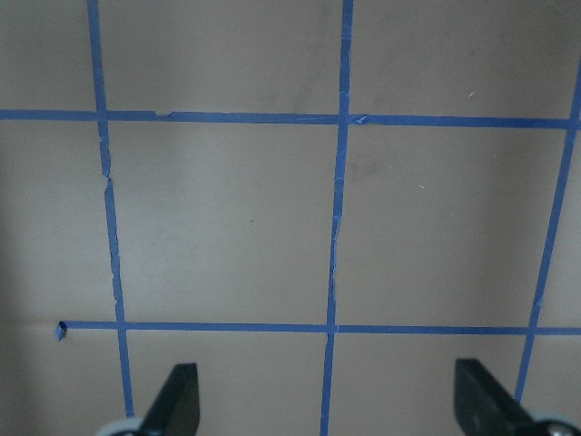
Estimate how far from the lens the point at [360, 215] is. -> Depth: 45.5cm.
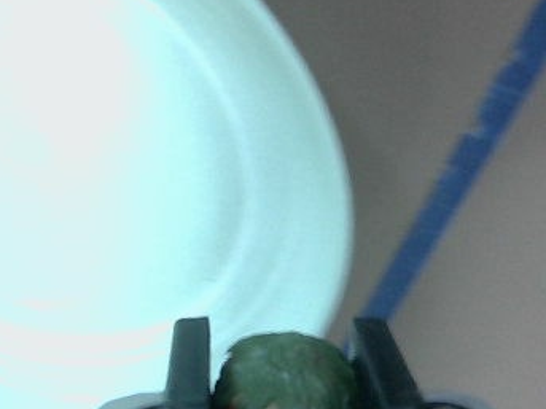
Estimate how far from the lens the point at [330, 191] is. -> Depth: 19.6cm.
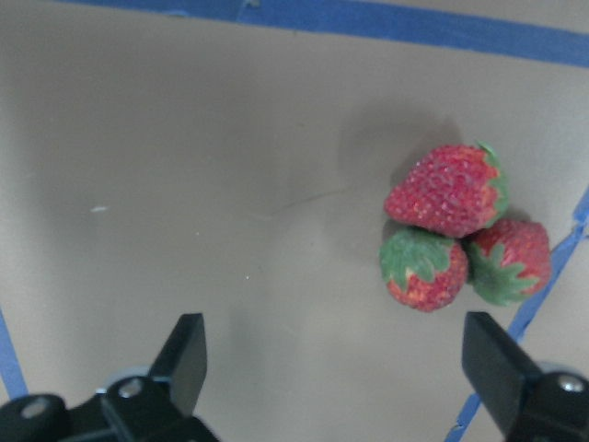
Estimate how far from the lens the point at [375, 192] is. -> Depth: 16.2cm.
